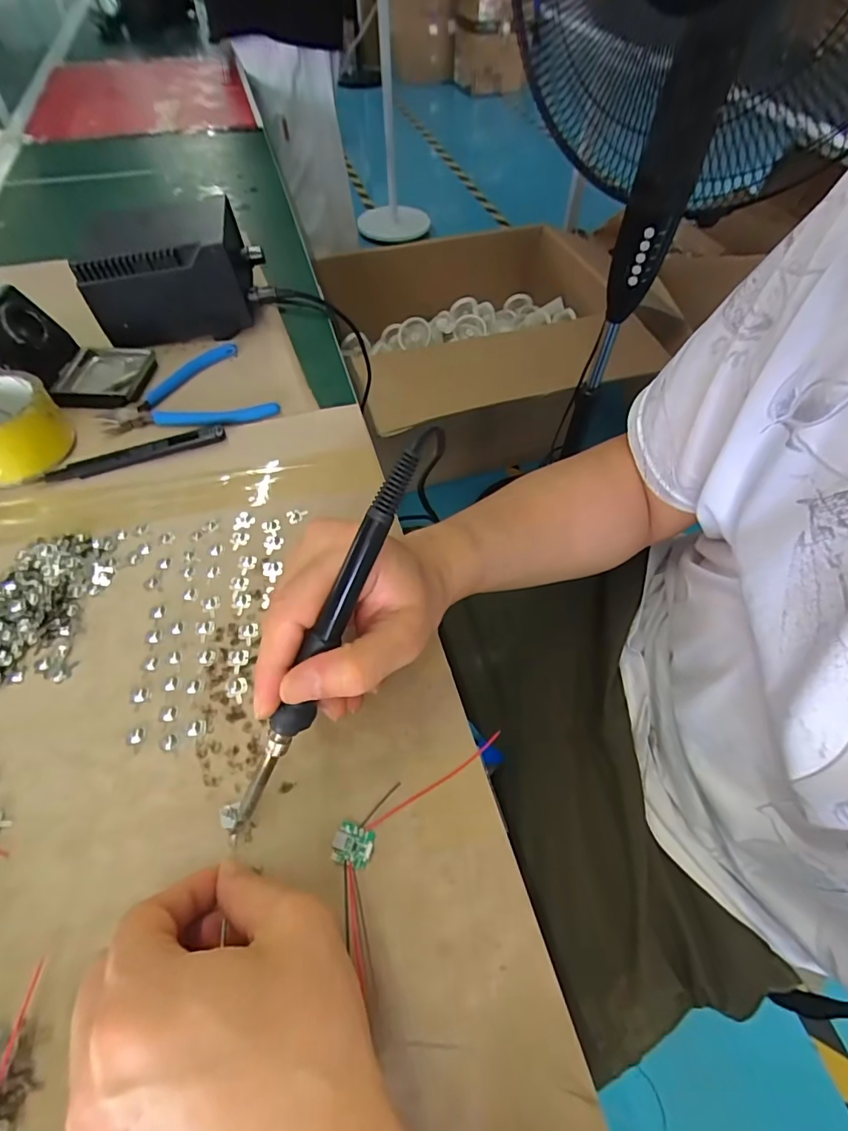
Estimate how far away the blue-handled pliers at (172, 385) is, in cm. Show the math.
Edge pixels: (106, 429), (276, 402)
Real size across the line of sight ≈ 15.4 cm
Size in the image = √((276 − 106)² + (429 − 402)²) = 172 px
Focal length ≈ 490 px
Distance = focal length × real size / size in the image = 490 × 15.4 / 172 = 43.9 cm
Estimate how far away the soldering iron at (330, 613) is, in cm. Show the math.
Edge pixels: (430, 428), (232, 839)
Real size across the line of sight ≈ 21.1 cm
Size in the image = √((430 − 232)² + (839 − 428)²) = 456 px
Distance = focal length × real size / size in the image = 490 × 21.1 / 456 = 22.7 cm
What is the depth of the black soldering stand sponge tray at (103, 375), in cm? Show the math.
Edge pixels: (57, 379), (151, 379)
Real size across the line of sight ≈ 8.6 cm
Size in the image = 151 − 57 = 94 px
Distance = focal length × real size / size in the image = 490 × 8.6 / 94 = 44.8 cm
